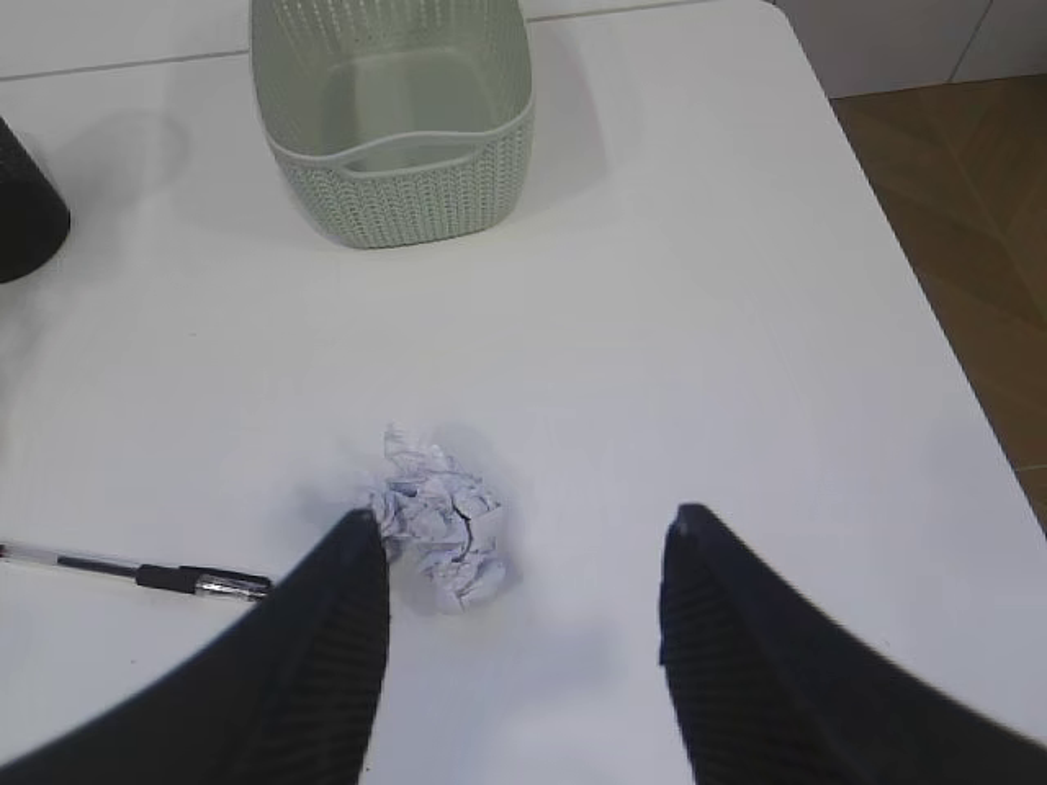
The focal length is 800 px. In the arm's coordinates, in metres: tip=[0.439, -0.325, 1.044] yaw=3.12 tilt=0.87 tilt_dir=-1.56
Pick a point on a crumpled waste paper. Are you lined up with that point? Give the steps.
Crumpled waste paper: pixel (439, 519)
Where the gripper would land if lowered vertically: (527, 671)
Gap right in the image ≈ -0.038 m
Gap up in the image ≈ 0.062 m
Image right, in the arm's axes = (cos(yaw), sin(yaw)) = (cos(3.12), sin(3.12)) = (-1.000, 0.022)
Image up, in the arm's axes = (-sin(yaw), cos(yaw)) = (-0.022, -1.000)
Move = gap right × image right + gap up × image up = -0.038 × (-1.000, 0.022) + 0.062 × (-0.022, -1.000) = (0.037, -0.063) m
Target = tip + move = (0.439, -0.325) + (0.037, -0.063) = (0.476, -0.388) m
Length of the move = √(0.037² + (-0.063)²) = 0.073 m
Lined up (within 0.02 m)? 0.073 ≥ 0.02, so no
